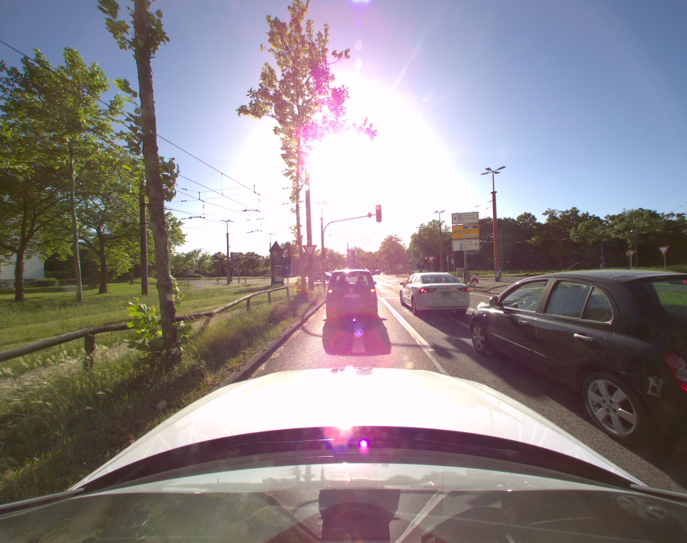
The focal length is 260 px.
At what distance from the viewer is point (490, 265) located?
216 feet

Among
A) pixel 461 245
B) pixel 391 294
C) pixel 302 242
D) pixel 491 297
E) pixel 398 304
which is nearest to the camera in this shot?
pixel 491 297

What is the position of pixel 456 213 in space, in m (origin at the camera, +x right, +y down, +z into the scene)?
(9.36, -4.80, 22.20)

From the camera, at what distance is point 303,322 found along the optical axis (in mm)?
7567

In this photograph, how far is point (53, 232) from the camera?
23957 millimetres

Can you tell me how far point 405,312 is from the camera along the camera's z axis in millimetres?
9357

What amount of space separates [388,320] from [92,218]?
34.5 meters

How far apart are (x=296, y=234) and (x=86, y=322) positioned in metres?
7.92

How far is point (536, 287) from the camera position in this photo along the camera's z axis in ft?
11.5

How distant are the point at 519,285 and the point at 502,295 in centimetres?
64

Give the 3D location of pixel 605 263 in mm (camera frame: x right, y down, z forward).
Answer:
(52541, -1390, 52583)

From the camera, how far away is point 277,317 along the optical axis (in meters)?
7.60

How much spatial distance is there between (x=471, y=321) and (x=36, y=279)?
60638 millimetres

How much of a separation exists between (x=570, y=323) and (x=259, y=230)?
22335mm

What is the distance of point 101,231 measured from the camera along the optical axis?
27.8 meters

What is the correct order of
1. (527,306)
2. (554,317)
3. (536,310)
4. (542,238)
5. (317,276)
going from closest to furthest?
(554,317) → (536,310) → (527,306) → (317,276) → (542,238)

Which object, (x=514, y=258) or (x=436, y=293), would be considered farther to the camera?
(x=514, y=258)

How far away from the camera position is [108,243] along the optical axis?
31223 mm

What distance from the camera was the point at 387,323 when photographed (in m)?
7.55

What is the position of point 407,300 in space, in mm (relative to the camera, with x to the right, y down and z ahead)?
(2392, 1236, 10458)

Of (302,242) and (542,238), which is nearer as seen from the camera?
(302,242)

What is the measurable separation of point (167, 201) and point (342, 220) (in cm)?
1444

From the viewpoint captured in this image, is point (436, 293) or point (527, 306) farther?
point (436, 293)
